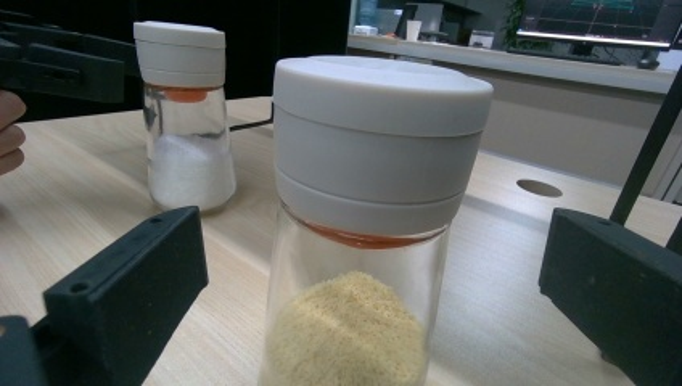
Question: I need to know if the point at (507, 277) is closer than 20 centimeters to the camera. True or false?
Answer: False.

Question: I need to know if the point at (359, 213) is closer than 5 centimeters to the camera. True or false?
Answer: False.

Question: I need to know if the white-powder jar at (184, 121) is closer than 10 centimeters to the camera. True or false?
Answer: False.

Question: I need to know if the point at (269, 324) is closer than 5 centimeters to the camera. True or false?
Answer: False.

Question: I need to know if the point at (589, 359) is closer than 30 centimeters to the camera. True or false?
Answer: True.

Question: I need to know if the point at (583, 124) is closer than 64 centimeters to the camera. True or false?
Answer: False.

